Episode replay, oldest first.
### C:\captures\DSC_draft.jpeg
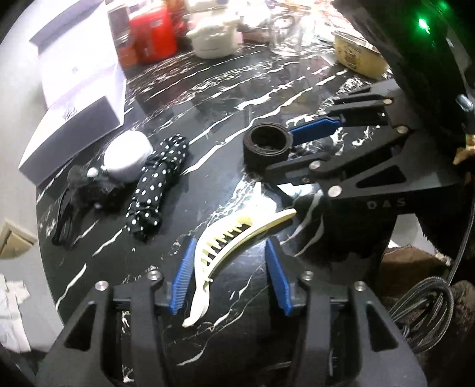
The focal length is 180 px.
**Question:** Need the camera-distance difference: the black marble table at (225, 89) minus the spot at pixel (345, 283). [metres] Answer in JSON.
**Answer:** {"result_m": 0.126}

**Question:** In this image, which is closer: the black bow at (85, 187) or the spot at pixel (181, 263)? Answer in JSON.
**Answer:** {"result": "spot at pixel (181, 263)"}

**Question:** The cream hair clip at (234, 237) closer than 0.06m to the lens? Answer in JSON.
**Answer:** {"result": false}

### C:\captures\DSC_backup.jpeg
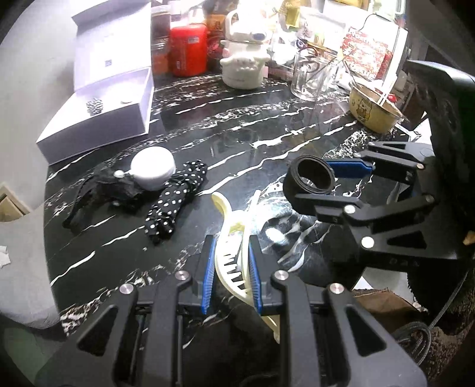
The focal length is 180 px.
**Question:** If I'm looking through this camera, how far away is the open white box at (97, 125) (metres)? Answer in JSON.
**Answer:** {"result_m": 0.206}

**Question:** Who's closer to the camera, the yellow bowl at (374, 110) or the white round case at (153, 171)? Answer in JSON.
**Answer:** {"result": "white round case"}

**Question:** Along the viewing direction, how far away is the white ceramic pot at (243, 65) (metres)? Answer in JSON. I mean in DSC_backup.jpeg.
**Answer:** {"result_m": 0.302}

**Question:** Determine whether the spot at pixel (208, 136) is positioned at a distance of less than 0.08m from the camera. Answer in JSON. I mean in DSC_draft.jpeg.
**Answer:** {"result": false}

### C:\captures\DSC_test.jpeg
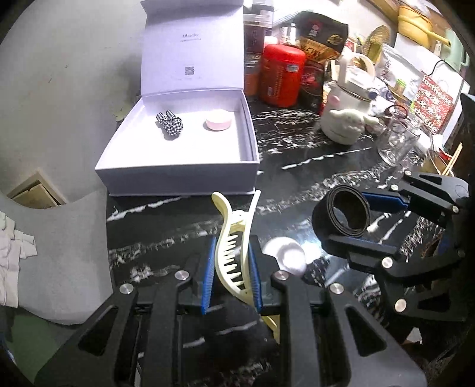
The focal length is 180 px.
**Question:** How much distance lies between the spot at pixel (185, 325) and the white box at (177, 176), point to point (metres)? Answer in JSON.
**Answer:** {"result_m": 0.175}

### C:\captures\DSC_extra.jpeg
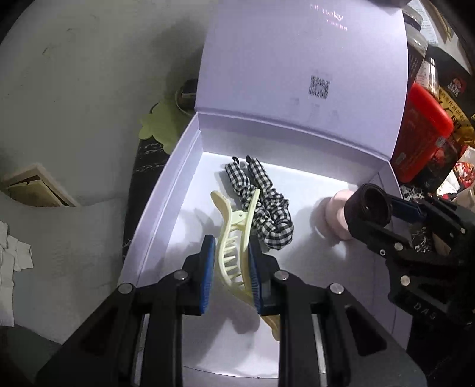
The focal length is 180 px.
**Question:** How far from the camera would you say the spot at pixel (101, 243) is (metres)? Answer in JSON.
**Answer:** {"result_m": 0.402}

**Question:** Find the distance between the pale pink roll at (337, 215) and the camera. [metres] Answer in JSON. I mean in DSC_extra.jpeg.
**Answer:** {"result_m": 0.154}

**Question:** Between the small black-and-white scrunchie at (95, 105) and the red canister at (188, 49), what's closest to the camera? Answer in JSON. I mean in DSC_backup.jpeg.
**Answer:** {"result": "small black-and-white scrunchie"}

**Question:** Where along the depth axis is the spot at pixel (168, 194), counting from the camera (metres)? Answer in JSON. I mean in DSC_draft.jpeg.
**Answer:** {"result_m": 0.155}

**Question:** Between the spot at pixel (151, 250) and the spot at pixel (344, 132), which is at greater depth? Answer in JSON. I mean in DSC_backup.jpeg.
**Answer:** {"result": "spot at pixel (344, 132)"}

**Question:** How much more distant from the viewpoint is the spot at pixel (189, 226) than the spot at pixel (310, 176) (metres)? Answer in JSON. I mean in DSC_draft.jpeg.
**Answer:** {"result_m": 0.029}

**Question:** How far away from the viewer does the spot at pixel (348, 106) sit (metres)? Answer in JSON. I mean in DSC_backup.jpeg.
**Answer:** {"result_m": 0.417}

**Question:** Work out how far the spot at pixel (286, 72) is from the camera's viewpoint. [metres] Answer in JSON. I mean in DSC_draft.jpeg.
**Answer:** {"result_m": 0.263}

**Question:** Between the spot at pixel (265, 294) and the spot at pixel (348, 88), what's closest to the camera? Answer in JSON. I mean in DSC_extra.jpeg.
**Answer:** {"result": "spot at pixel (265, 294)"}

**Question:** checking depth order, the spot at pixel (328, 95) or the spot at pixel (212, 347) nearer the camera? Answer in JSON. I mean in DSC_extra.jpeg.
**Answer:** {"result": "spot at pixel (212, 347)"}

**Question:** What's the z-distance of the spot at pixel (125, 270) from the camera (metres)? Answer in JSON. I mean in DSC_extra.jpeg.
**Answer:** {"result_m": 0.085}

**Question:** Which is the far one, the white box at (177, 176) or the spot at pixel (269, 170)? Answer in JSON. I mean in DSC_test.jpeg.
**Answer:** {"result": "spot at pixel (269, 170)"}

